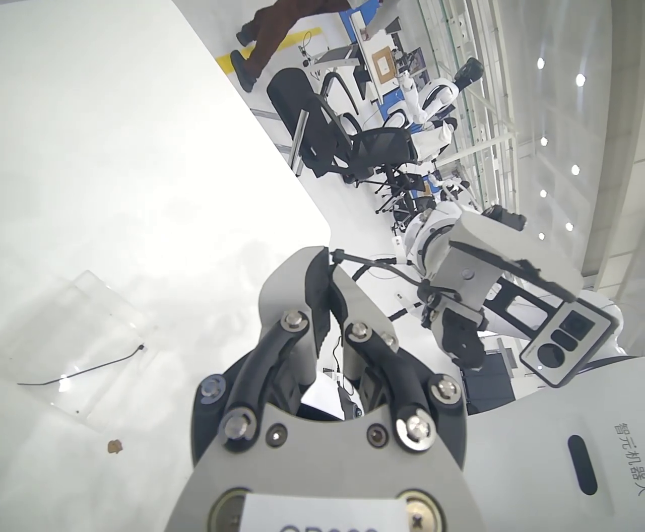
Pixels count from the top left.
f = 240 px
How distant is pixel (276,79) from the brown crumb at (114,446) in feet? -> 4.1
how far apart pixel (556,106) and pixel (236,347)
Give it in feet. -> 20.4
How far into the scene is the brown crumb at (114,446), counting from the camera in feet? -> 0.7
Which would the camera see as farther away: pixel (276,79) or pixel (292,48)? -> pixel (292,48)
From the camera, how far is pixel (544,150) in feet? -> 14.9
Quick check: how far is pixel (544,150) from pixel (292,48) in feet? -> 16.9
